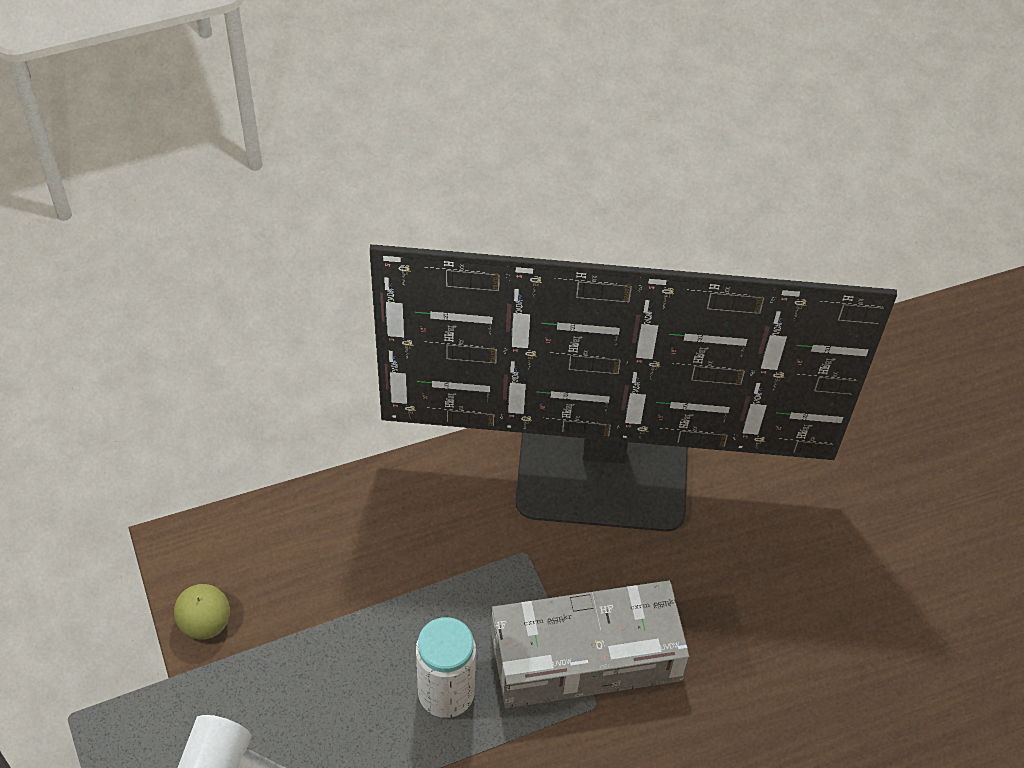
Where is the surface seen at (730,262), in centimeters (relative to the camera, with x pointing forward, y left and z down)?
(319.6, -42.0, -23.3)

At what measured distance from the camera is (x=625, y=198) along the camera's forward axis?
3.27 m

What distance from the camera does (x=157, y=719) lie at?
1.98m

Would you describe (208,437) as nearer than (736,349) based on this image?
No

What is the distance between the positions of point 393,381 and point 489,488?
0.22 metres

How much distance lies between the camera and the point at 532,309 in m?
1.89

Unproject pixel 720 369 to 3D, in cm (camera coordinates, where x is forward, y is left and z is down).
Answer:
(195.9, -24.5, -1.7)

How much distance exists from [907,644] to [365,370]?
1.28 m

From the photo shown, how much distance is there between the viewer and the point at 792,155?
3348 mm

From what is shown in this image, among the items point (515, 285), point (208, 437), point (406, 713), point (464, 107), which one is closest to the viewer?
point (515, 285)

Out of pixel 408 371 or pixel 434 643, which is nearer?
pixel 434 643

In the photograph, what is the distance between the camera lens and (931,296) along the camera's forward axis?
7.727 feet

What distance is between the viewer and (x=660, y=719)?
2.00 metres

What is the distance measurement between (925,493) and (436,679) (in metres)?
0.72

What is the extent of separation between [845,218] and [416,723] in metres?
1.66

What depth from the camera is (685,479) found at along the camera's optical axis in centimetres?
217.0

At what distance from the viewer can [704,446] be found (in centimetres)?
210.9
